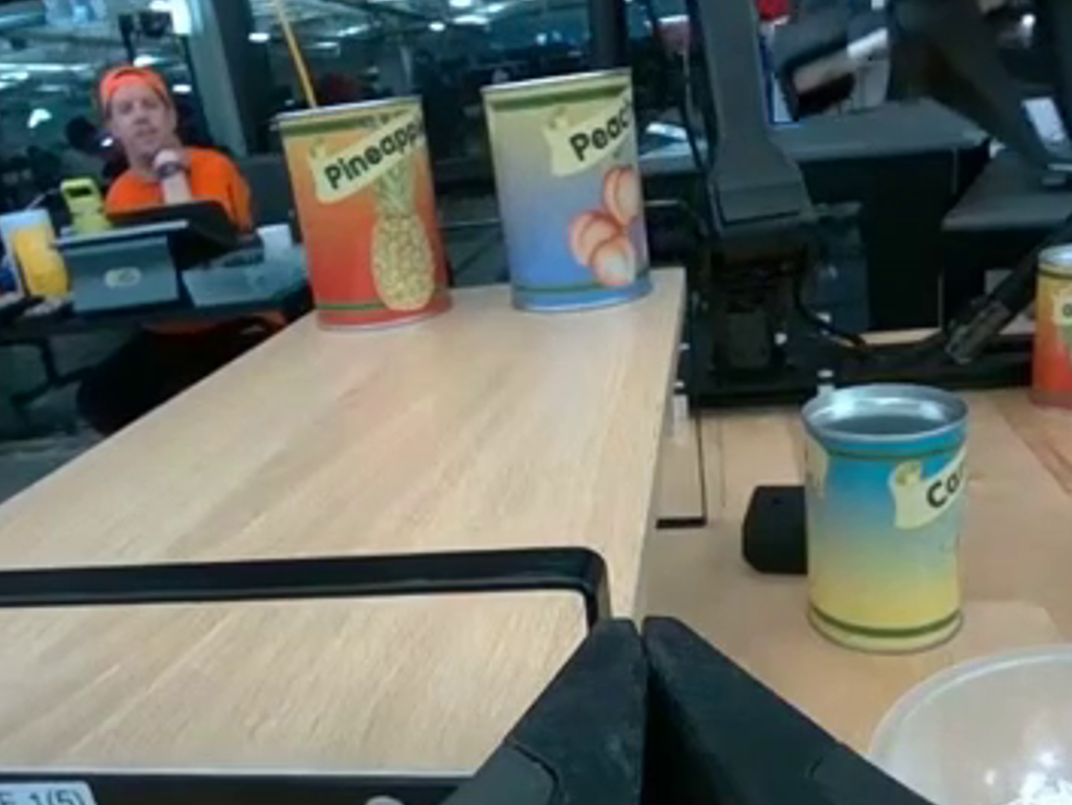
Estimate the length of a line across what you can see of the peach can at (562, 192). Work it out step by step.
Real size ≈ 6.2 cm
Opposite edges: (500, 202), (638, 182)
Size in the image = √((638 - 500)² + (202 - 182)²) = 139 px
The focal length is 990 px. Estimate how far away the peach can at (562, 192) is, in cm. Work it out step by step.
Depth = focal length × real size / size in the image = 990 × 6.2 / 139 = 44.2 cm
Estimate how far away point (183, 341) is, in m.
2.256
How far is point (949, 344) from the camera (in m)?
0.724
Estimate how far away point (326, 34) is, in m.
3.334
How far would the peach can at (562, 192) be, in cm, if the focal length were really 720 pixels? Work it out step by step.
Depth = focal length × real size / size in the image = 720 × 6.2 / 139 = 32.1 cm
